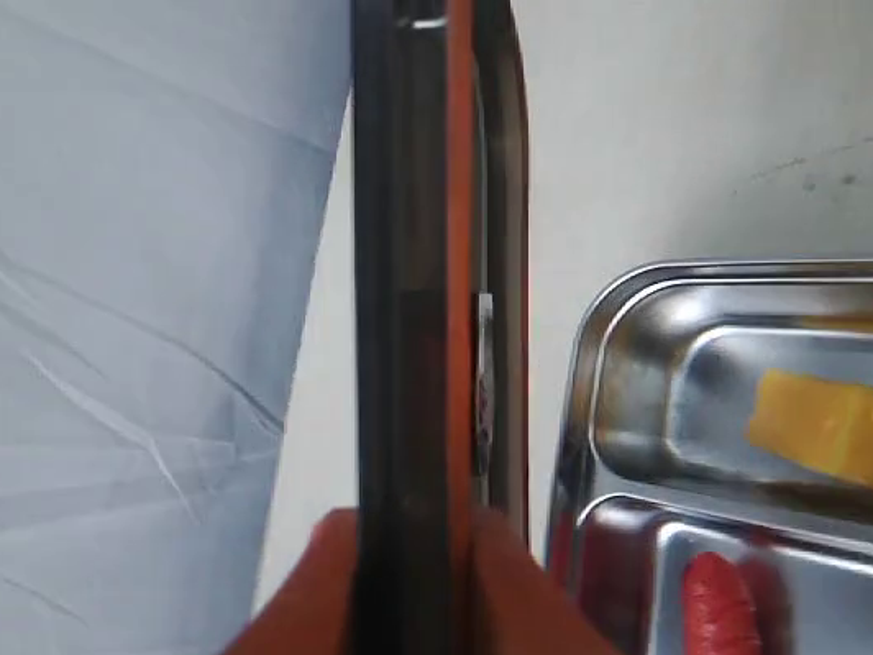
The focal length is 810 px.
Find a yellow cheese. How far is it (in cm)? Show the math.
Position in the image: (855, 434)
Edge pixels: (837, 477), (861, 387)
Size in pixels = √((861 - 837)² + (477 - 387)²) = 93 px
Physical size ≈ 3.1 cm
Depth = focal length · physical size / size in pixels = 810 · 3.1 / 93 = 27.0 cm
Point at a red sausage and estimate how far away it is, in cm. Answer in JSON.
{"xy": [724, 649], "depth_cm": 30.7}
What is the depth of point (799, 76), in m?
0.354
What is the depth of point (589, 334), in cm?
33.5
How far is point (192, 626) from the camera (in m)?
0.599
